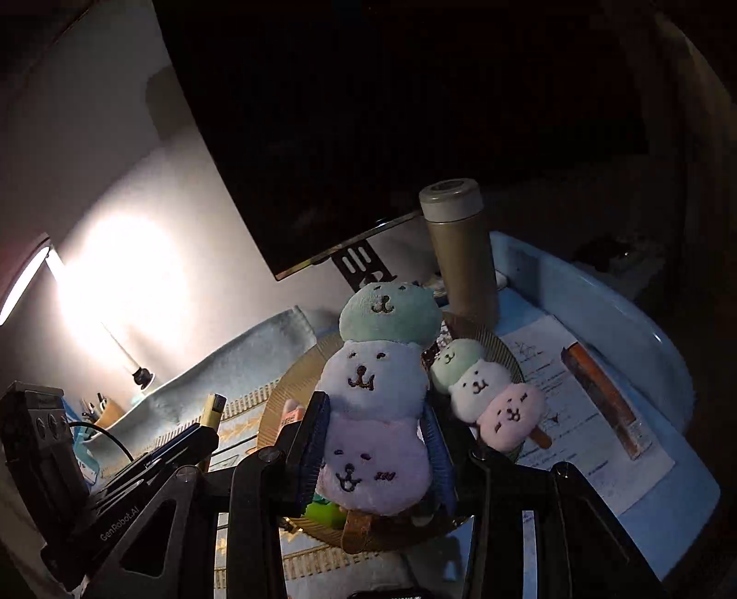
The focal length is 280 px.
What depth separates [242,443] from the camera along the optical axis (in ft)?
1.21

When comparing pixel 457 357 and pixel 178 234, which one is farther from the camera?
pixel 178 234

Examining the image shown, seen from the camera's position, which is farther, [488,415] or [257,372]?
[257,372]

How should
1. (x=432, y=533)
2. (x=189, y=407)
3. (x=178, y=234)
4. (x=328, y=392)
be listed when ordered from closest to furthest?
(x=328, y=392) < (x=432, y=533) < (x=178, y=234) < (x=189, y=407)

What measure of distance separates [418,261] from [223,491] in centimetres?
46.9

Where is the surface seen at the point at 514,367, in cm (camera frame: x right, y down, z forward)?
(12.9, 3.7, 23.4)

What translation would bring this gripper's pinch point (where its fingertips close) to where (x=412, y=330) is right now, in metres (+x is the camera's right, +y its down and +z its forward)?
(0.018, -0.035, 0.002)

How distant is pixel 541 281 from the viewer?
343 millimetres

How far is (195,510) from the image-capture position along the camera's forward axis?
54 mm

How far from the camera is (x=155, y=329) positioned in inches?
16.51

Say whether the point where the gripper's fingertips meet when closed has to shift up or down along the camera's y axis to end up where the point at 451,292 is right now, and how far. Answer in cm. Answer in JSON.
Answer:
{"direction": "up", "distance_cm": 7.9}

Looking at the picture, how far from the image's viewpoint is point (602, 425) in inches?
8.20

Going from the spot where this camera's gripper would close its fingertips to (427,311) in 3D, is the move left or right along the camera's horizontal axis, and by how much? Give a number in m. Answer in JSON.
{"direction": "right", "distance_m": 0.025}

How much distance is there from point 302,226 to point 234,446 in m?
0.33

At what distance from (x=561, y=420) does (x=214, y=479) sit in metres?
0.30

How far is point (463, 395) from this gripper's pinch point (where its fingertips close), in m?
0.11

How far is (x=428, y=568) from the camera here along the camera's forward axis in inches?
7.10

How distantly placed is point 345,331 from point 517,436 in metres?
0.14

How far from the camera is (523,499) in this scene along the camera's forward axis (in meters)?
0.06

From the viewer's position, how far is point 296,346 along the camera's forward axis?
17.70 inches

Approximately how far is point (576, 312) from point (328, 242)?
0.33 m

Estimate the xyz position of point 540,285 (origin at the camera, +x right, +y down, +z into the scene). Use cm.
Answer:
(23.7, -5.8, 34.8)

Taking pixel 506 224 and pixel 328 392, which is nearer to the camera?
pixel 328 392

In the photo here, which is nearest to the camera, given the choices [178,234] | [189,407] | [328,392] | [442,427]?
[442,427]

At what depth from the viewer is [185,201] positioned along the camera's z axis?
34.1 cm

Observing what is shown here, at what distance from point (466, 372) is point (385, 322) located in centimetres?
12.2

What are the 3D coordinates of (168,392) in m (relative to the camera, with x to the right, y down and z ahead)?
(-0.361, 0.118, 0.400)
